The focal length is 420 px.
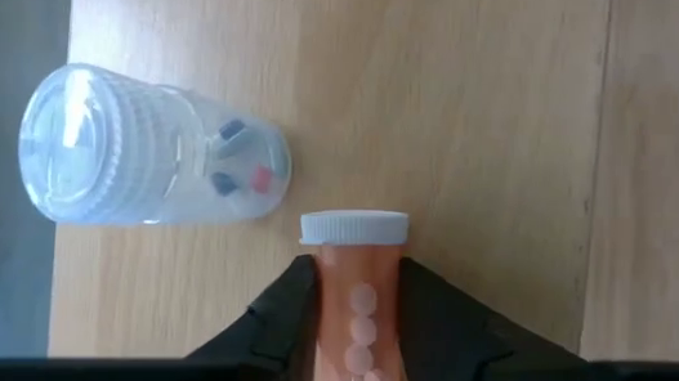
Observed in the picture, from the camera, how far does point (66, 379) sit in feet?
0.11

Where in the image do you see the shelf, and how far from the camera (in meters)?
(476, 124), 0.106 meters

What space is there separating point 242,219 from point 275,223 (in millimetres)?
11

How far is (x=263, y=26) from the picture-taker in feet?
0.44

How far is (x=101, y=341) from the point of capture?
0.532ft

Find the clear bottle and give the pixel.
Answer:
(148,144)

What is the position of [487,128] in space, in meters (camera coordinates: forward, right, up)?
(0.105, 0.036, 0.015)

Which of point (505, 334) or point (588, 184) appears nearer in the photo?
point (505, 334)

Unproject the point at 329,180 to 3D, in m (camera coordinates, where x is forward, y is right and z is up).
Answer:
(0.122, -0.003, 0.003)

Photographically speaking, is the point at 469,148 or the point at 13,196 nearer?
the point at 469,148

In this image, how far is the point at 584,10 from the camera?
97 mm

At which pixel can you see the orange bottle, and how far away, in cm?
(356,331), 9.4 cm

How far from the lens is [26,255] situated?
1.86m

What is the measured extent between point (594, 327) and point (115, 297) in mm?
160

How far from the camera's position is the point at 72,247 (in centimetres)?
17.0

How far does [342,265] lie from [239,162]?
0.04 meters

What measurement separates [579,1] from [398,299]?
79 mm

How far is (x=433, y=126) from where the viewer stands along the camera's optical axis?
11.0 centimetres

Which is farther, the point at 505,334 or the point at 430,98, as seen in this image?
the point at 430,98

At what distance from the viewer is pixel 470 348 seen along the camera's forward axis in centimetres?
6.3
